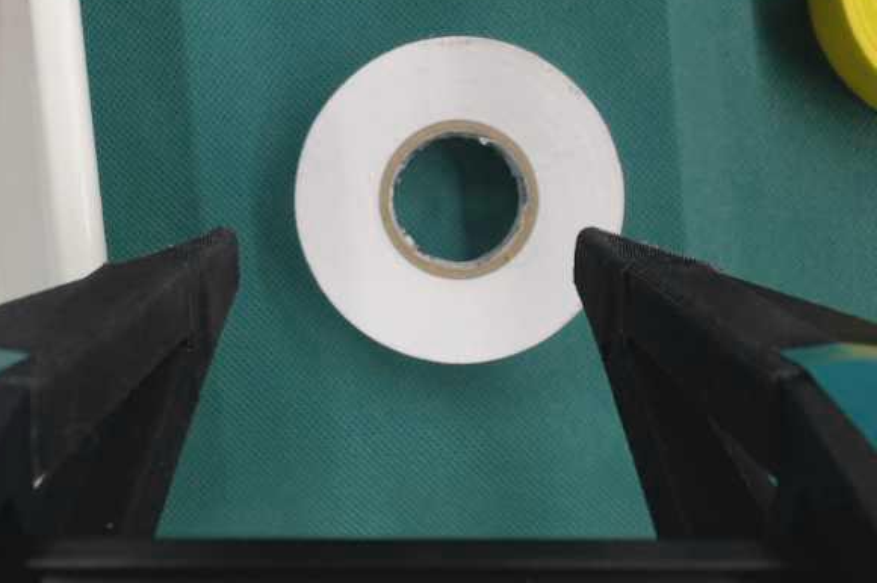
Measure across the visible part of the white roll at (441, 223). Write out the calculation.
Real size ≈ 7.6 cm
Opposite edges: (380, 343), (530, 54)
Size in pixels = √((530 − 380)² + (343 − 54)²) = 326 px
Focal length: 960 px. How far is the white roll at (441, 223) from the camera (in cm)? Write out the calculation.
Distance = focal length × real size ÷ size in pixels = 960 × 7.6 ÷ 326 = 22.4 cm
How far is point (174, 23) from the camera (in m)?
0.24
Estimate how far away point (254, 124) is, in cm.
24.1
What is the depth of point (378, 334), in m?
0.22
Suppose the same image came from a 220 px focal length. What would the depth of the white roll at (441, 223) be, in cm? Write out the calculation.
Distance = focal length × real size ÷ size in pixels = 220 × 7.6 ÷ 326 = 5.1 cm
